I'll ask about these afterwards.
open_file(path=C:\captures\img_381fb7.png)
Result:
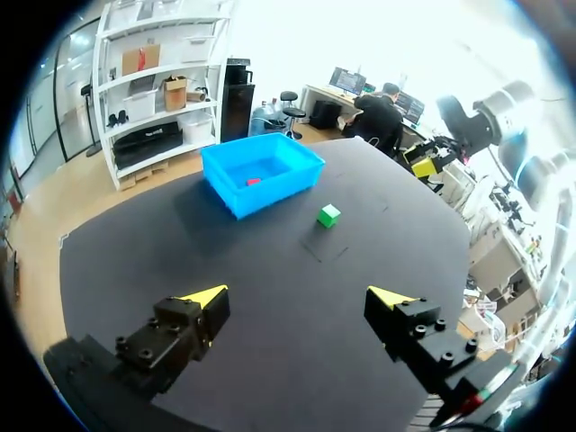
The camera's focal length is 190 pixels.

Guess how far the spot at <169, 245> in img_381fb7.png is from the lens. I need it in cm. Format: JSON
{"estimate_cm": 26.4}
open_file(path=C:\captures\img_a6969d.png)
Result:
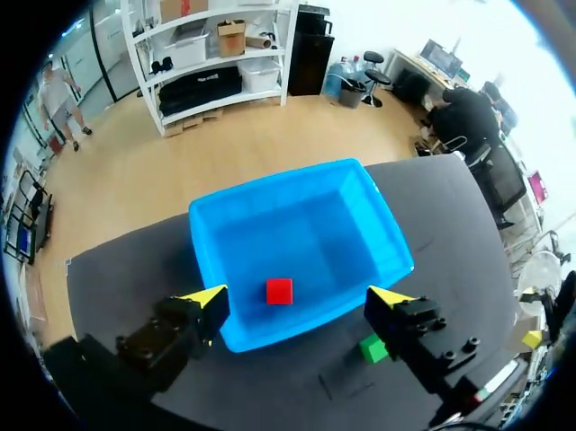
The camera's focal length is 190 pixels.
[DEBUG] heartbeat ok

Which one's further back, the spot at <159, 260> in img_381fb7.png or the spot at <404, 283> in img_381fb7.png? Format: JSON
{"estimate": "spot at <404, 283> in img_381fb7.png"}
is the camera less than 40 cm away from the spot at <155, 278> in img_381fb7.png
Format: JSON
{"estimate": true}
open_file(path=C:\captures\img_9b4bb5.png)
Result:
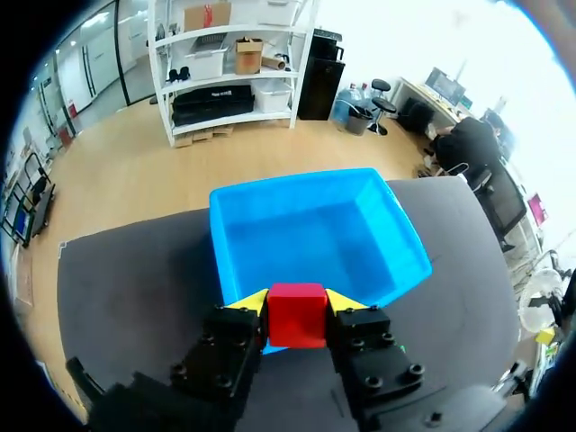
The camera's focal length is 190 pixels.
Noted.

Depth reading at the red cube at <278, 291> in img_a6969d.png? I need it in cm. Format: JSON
{"estimate_cm": 20.0}
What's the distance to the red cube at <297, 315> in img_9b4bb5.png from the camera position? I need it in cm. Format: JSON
{"estimate_cm": 9.4}
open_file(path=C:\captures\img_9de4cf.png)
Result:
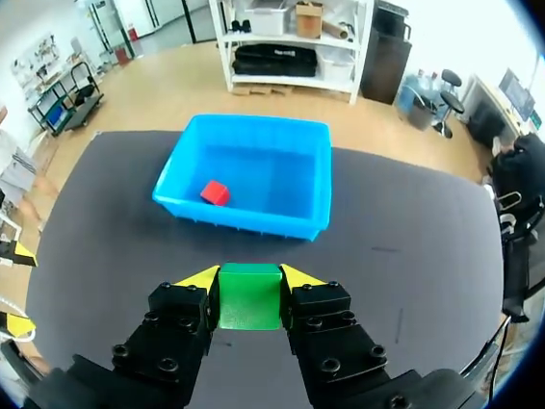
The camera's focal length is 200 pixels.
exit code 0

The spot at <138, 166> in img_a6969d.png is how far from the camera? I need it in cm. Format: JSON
{"estimate_cm": 105.2}
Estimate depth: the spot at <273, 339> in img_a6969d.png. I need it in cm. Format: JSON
{"estimate_cm": 14.8}
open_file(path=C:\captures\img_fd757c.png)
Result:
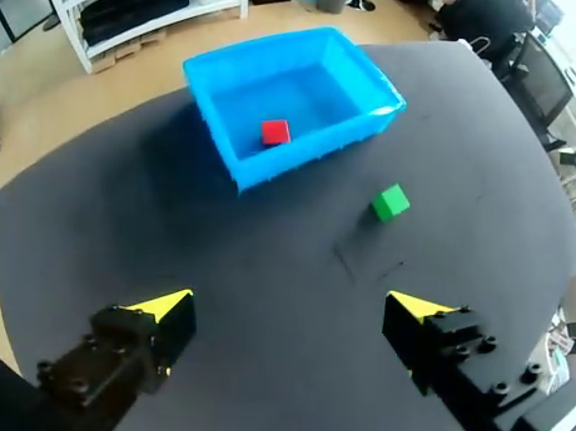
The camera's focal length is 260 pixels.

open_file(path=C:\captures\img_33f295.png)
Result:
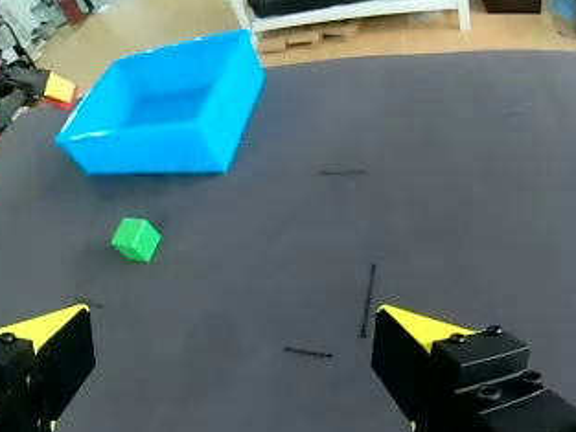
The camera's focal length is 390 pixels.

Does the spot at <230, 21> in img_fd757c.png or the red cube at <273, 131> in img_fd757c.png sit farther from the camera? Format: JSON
{"estimate": "spot at <230, 21> in img_fd757c.png"}
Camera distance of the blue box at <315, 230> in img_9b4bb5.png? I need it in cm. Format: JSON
{"estimate_cm": 26.3}
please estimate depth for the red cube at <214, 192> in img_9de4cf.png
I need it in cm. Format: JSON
{"estimate_cm": 28.5}
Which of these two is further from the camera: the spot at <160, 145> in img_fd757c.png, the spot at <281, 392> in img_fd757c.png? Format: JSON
{"estimate": "spot at <160, 145> in img_fd757c.png"}
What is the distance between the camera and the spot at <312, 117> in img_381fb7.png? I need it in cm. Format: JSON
{"estimate_cm": 270.9}
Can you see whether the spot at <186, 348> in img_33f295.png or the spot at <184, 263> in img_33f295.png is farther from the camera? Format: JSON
{"estimate": "spot at <184, 263> in img_33f295.png"}
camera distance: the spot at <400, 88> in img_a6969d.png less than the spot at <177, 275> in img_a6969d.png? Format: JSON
{"estimate": false}
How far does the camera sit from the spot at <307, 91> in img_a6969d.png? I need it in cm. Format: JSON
{"estimate_cm": 155.8}
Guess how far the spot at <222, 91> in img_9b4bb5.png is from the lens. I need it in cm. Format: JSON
{"estimate_cm": 126.5}
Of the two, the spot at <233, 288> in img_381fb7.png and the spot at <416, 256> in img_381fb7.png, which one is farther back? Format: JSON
{"estimate": "spot at <416, 256> in img_381fb7.png"}
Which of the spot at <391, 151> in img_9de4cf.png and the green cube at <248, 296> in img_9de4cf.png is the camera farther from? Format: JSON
{"estimate": "spot at <391, 151> in img_9de4cf.png"}
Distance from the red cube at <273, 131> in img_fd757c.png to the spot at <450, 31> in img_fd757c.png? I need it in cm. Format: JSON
{"estimate_cm": 184.6}
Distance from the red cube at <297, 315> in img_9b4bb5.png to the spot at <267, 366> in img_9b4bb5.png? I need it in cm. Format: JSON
{"estimate_cm": 14.1}
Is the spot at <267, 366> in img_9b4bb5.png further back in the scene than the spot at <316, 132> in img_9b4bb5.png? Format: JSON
{"estimate": false}
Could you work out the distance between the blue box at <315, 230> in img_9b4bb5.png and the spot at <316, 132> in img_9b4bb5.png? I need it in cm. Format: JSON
{"estimate_cm": 160.2}
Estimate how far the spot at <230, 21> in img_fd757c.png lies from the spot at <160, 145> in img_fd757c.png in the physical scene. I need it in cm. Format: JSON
{"estimate_cm": 160.4}
